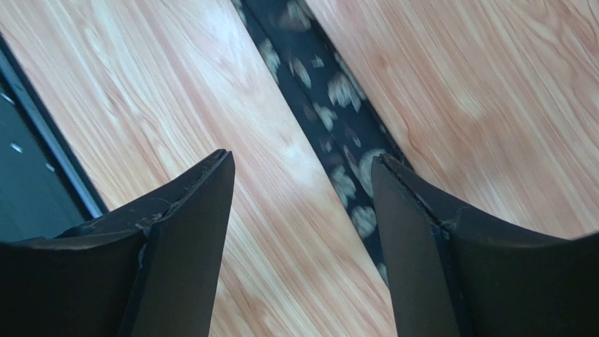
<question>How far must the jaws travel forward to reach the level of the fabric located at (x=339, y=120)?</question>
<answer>9.8cm</answer>
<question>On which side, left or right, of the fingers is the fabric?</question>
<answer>Right</answer>
